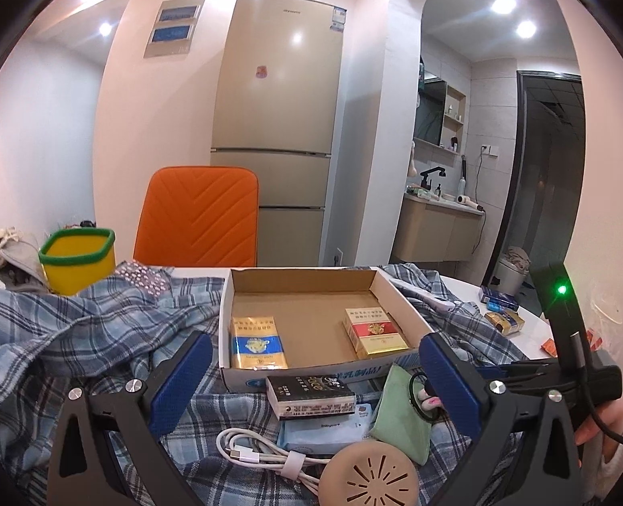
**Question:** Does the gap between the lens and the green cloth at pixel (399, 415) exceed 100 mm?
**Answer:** Yes

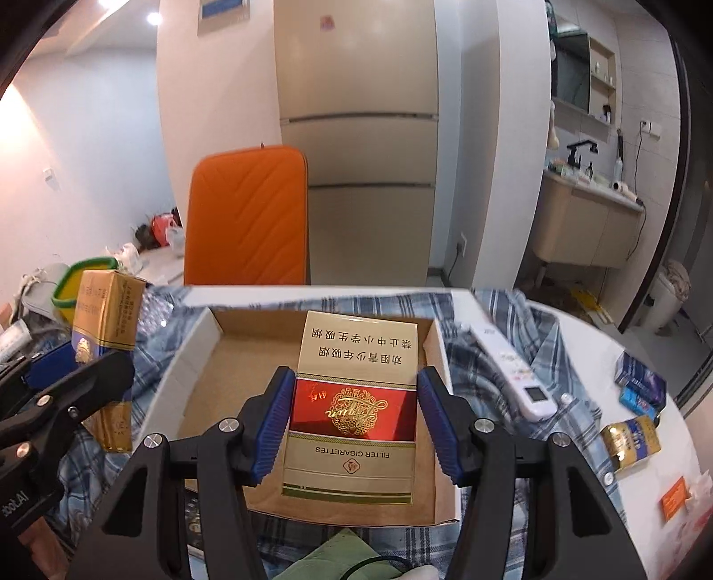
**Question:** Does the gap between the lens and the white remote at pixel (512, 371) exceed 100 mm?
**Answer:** Yes

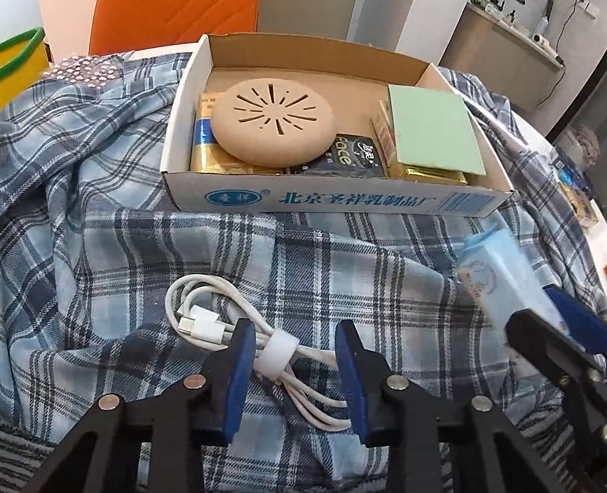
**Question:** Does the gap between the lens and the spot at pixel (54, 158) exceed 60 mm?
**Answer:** Yes

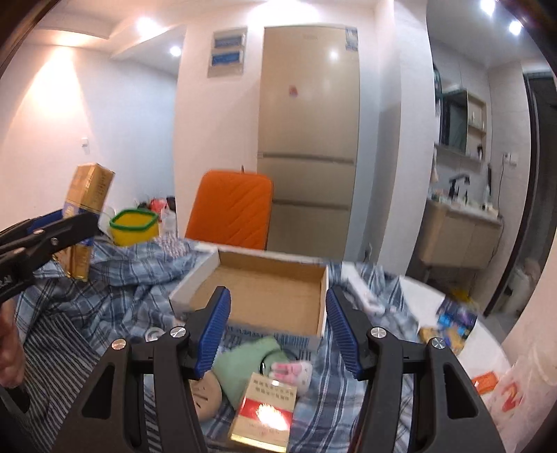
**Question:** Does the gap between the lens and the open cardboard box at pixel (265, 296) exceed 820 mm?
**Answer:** No

